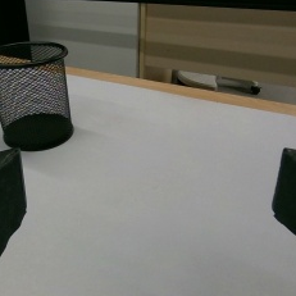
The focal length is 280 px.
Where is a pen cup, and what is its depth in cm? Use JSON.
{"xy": [27, 95], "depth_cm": 27.3}
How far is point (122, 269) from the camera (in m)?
0.184
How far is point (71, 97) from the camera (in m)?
0.433
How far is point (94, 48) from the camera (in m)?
1.622
